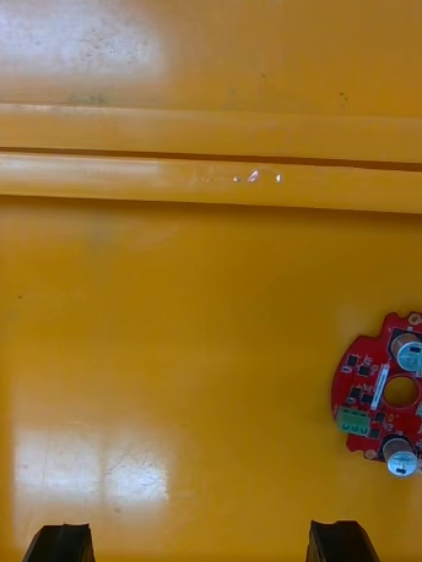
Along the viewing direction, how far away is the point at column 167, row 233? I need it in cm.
Around 24.6 cm.
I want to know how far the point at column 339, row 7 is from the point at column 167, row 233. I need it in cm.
Around 12.9 cm.
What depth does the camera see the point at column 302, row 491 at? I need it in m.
Close to 0.290 m.
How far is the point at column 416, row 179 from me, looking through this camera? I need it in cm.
Roughly 18.1 cm from the viewpoint.
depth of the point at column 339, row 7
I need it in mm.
It's 224 mm away.
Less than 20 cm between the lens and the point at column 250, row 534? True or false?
False.
